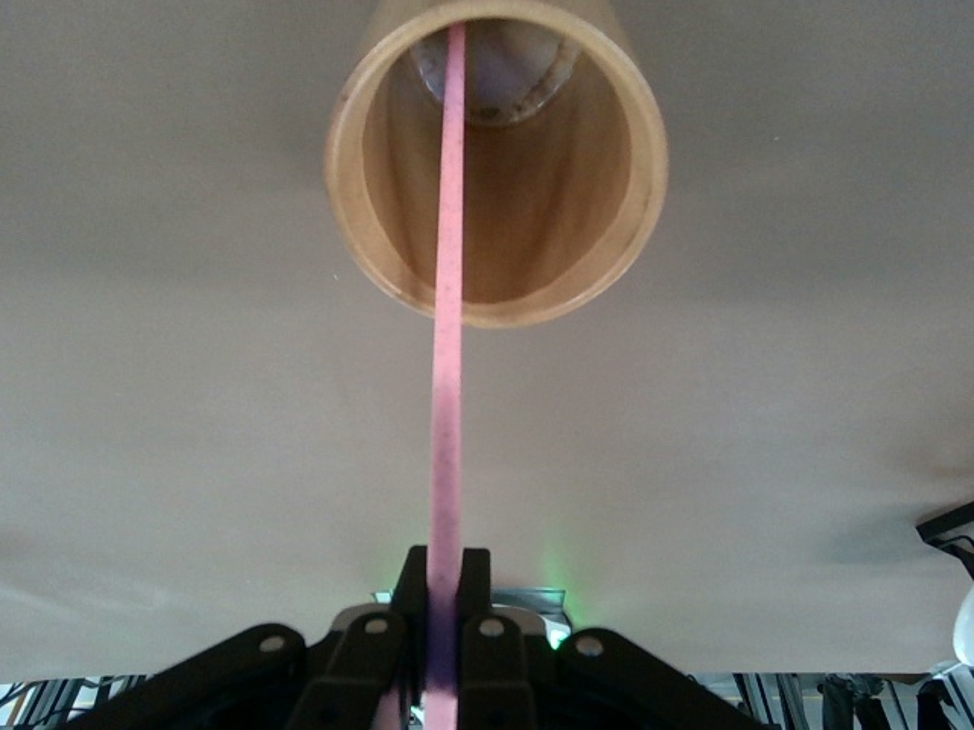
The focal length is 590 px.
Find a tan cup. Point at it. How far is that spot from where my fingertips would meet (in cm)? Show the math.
Where the fingertips would meet: pixel (451, 581), depth: about 16.4 cm
Tan cup: pixel (566, 137), depth: about 21.3 cm
Forward = object depth - fingertip depth = 21.3 - 16.4 = 4.9 cm
Right of the fingertips: about 3.8 cm
Down from the fingertips: about -14.3 cm
Straight-line distance = sqrt(forward^2 + right^2 + down^2) = sqrt(4.9^2 + 3.8^2 + (-14.3)^2) = 15.6 cm
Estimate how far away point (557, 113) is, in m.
0.228
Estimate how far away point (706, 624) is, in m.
0.671
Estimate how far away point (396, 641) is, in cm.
11.3
